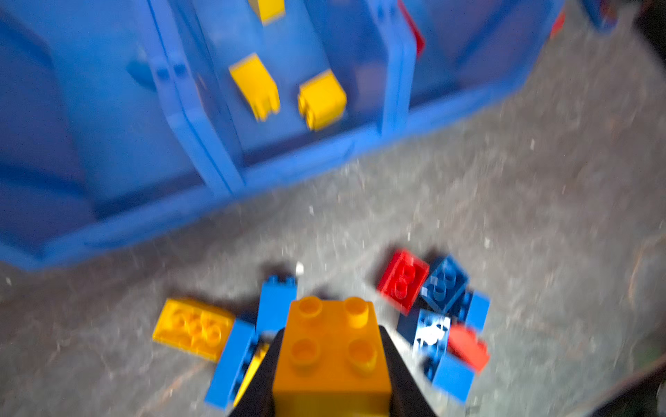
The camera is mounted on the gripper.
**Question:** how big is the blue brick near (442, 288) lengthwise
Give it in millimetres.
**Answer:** About 51 millimetres

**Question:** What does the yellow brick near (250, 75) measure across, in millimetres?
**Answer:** About 32 millimetres

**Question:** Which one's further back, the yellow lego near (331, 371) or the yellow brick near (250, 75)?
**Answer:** The yellow brick

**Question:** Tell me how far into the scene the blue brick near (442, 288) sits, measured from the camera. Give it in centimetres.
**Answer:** About 24.0 centimetres

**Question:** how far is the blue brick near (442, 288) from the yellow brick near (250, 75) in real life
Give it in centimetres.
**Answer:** About 27.9 centimetres

